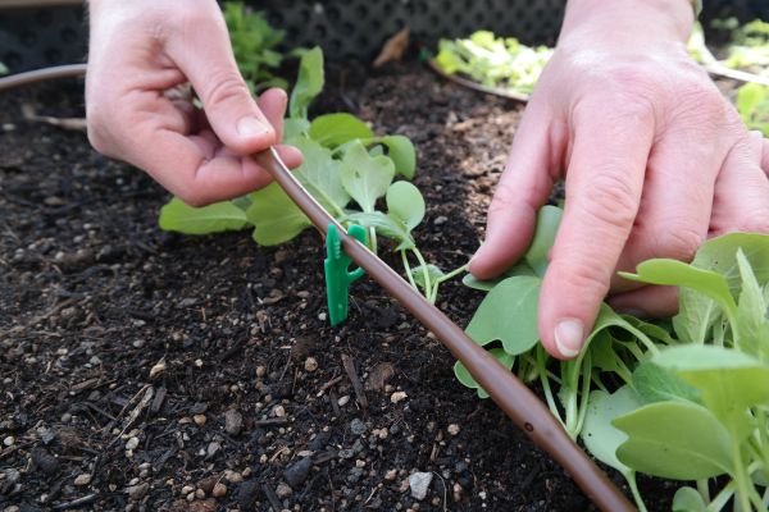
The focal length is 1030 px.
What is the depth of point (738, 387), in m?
0.290
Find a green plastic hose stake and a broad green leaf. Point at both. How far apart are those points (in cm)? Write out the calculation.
Green plastic hose stake: at (340, 272), depth ≈ 39.1 cm
Broad green leaf: at (674, 442), depth ≈ 30.6 cm
Offset across the image ≈ 11.4 cm
Depth offset = 39.1 - 30.6 = 8.5 cm
Total distance = sqrt(offset across the image^2 + depth offset^2) = sqrt(11.4^2 + 8.5^2) = 14.2 cm
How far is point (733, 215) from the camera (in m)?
0.369
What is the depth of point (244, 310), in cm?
43.2
